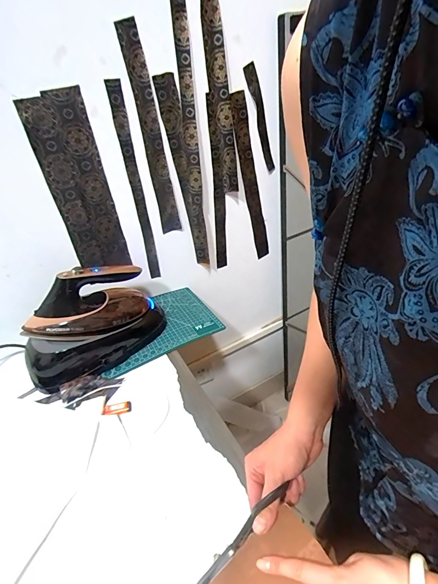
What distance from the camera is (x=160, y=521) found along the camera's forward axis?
1.529ft

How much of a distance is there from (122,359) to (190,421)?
215 millimetres

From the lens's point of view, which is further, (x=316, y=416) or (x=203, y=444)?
(x=203, y=444)

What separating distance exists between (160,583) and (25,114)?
76.4 centimetres

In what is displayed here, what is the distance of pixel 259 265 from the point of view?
107.2 centimetres

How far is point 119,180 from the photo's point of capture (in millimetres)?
732

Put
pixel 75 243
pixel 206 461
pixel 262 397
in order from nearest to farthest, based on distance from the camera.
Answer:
pixel 206 461 < pixel 75 243 < pixel 262 397

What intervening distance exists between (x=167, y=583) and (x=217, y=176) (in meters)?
0.789

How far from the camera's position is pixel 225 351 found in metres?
1.173

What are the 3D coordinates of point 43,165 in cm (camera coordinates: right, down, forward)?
(-34.1, -24.7, 64.2)

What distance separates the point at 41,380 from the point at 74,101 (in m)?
0.549

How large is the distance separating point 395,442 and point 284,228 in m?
0.817

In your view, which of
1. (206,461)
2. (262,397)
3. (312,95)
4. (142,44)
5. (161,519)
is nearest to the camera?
(312,95)

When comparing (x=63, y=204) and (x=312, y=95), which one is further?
(x=63, y=204)

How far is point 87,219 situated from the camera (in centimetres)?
72.6

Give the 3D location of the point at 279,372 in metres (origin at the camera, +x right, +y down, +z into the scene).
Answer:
(0.265, 0.349, 1.433)

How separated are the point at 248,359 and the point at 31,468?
2.895 ft

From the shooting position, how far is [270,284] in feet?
3.740

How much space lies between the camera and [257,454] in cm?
41.9

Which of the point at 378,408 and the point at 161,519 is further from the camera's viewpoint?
the point at 161,519

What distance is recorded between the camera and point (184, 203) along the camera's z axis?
82.3 cm

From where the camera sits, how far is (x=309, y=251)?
1.041 meters

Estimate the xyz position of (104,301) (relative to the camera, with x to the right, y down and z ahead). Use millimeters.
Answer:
(-247, 21, 715)
